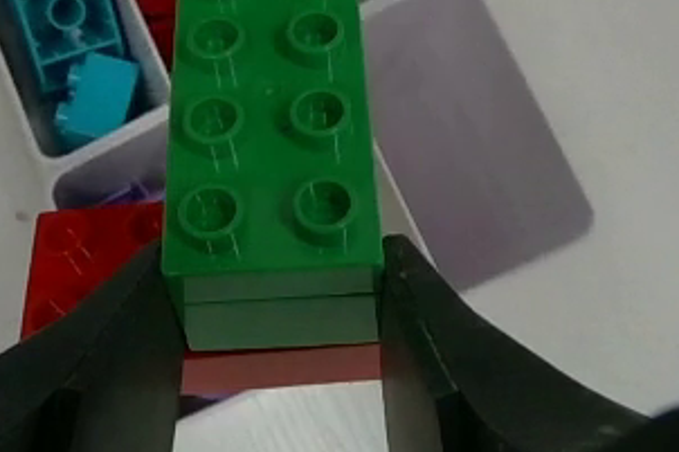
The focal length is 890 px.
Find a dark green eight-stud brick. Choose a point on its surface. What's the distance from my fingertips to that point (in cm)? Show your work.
Where the fingertips would meet: at (283, 258), depth ≈ 14.9 cm
Dark green eight-stud brick: at (273, 104), depth ≈ 14.0 cm
Ahead = object depth - fingertip depth = 14.0 - 14.9 = -0.9 cm
Right of the fingertips ≈ -0.1 cm
Down from the fingertips ≈ -2.5 cm
Straight-line distance = √(ahead² + right² + down²) = √((-0.9)² + (-0.1)² + (-2.5)²) = 2.7 cm
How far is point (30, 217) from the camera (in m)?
0.365
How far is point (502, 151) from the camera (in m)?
0.302
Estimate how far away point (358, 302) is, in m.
0.137
